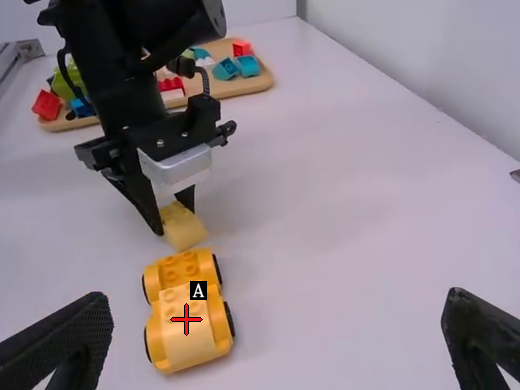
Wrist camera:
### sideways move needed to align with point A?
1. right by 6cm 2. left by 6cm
2. left by 6cm

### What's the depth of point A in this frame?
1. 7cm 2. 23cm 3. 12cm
2. 23cm

